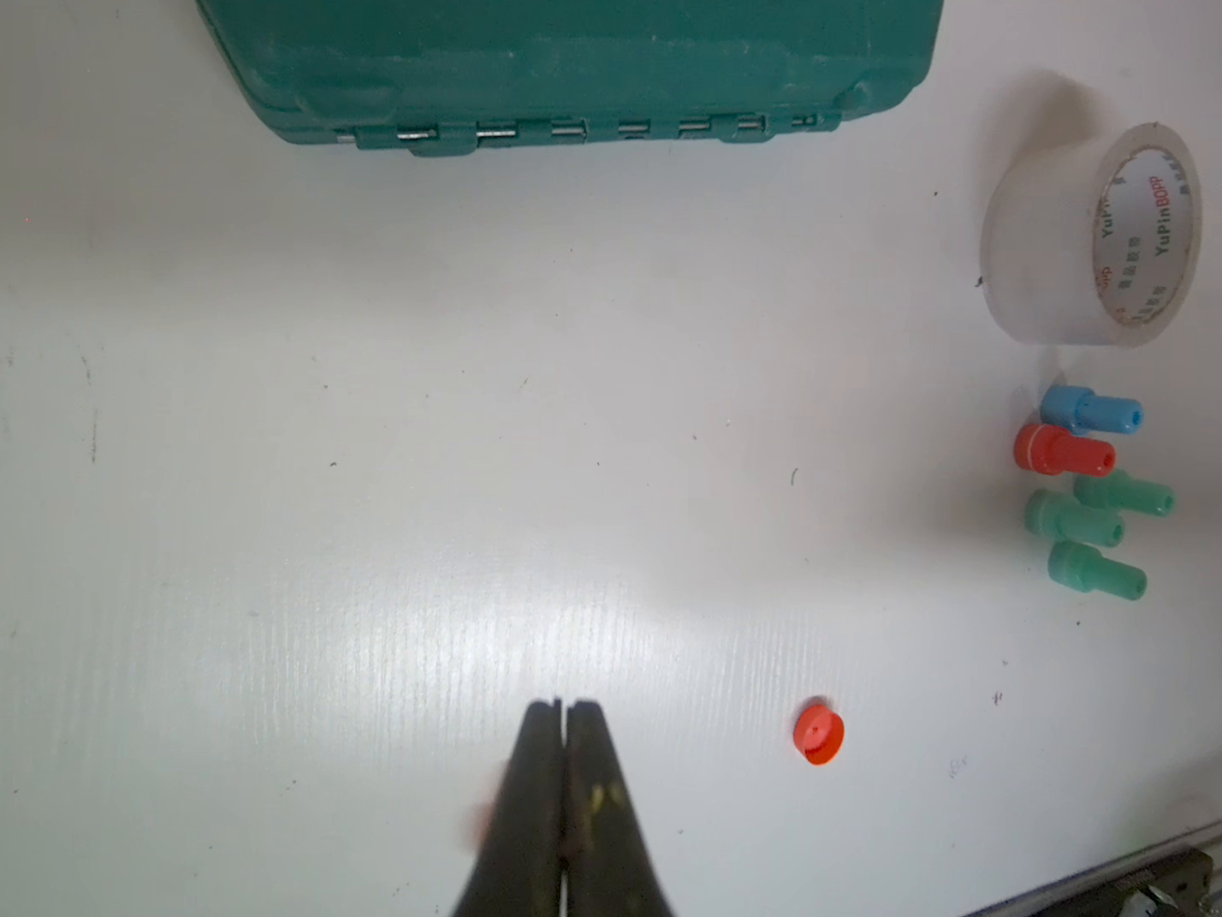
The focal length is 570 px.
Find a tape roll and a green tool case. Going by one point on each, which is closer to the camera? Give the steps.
Tape roll: pixel (1094, 206), depth: about 26.1 cm
Green tool case: pixel (433, 25), depth: about 14.9 cm
Depths: 14.9 < 26.1
Closer: green tool case
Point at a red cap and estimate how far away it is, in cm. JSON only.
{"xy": [1049, 449], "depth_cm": 31.4}
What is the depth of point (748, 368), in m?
0.258
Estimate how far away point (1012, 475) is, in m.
0.329
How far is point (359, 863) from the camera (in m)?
0.221
